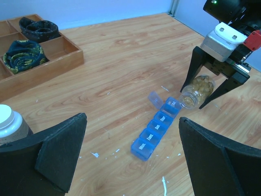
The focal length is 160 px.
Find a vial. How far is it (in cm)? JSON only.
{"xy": [197, 90], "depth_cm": 32.0}
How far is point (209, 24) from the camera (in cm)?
73.9
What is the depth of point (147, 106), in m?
0.40
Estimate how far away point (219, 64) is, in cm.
28.6
